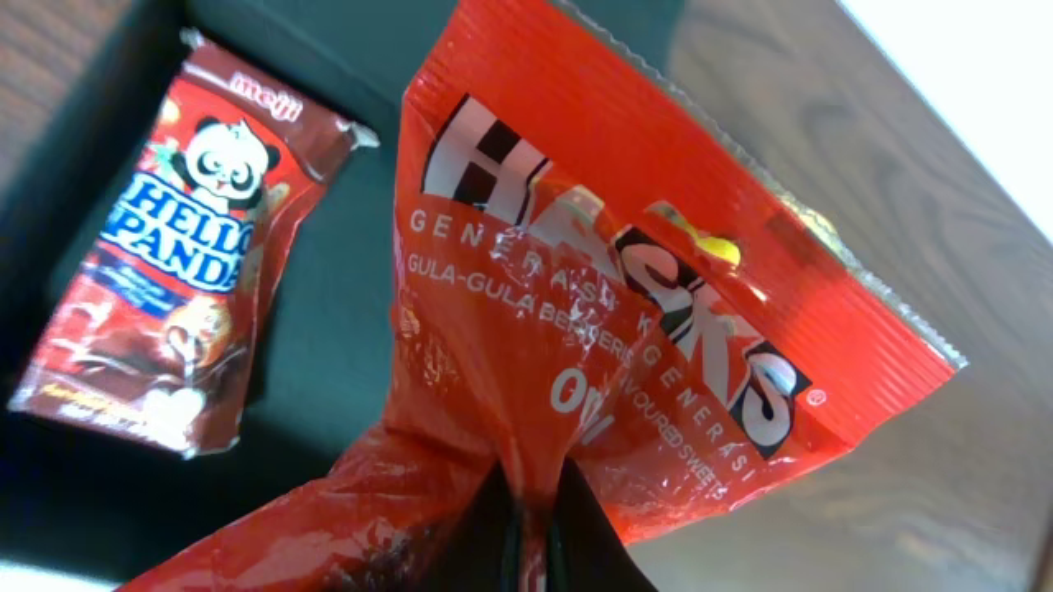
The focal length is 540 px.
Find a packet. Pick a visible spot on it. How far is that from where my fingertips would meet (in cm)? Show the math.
Where the fingertips would meet: pixel (525, 485), depth ≈ 9.5 cm
Packet: pixel (137, 375), depth ≈ 17.6 cm
Ahead = object depth - fingertip depth = 17.6 - 9.5 = 8.1 cm
Right of the fingertips ≈ -13.0 cm
Down from the fingertips ≈ -0.7 cm
Distance = sqrt(ahead^2 + right^2 + down^2) = sqrt(8.1^2 + (-13.0)^2 + (-0.7)^2) = 15.3 cm
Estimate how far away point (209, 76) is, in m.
0.182
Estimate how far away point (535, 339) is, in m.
0.095
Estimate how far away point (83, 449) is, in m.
0.217
